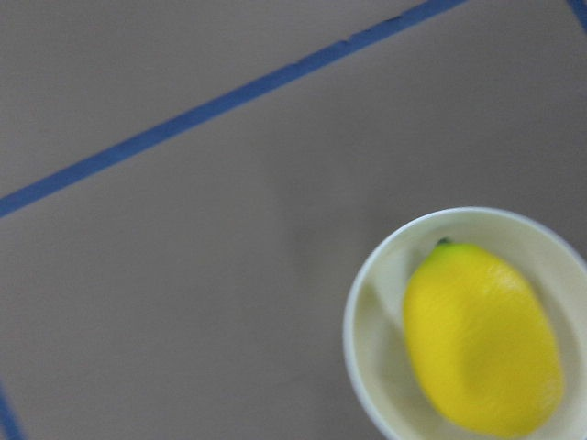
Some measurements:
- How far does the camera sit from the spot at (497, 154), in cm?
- 24.3 centimeters
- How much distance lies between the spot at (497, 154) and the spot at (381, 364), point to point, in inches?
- 5.3 inches
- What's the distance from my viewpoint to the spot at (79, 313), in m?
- 0.234 meters
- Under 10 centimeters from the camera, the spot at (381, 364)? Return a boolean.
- false
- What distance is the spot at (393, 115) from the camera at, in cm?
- 24.5 centimeters
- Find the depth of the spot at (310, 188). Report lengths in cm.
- 24.0 centimeters
